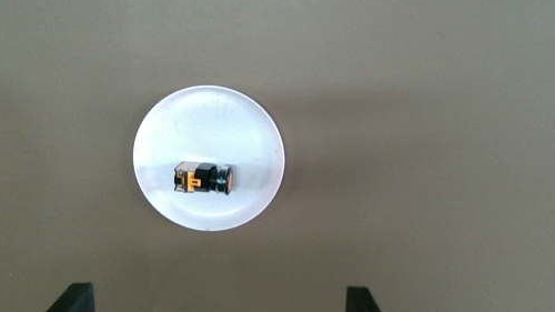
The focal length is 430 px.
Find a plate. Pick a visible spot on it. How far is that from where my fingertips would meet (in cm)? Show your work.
Where the fingertips would meet: at (224, 297), depth ≈ 16.4 cm
Plate: at (217, 124), depth ≈ 53.2 cm
Forward = object depth − fingertip depth = 53.2 − 16.4 = 36.8 cm
Right of the fingertips ≈ -3.3 cm
Down from the fingertips ≈ -7.9 cm
Total distance = √(forward² + right² + down²) = √(36.8² + (-3.3)² + (-7.9)²) = 37.8 cm
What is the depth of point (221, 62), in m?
0.515
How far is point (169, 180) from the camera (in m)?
0.547
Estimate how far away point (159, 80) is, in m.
0.521
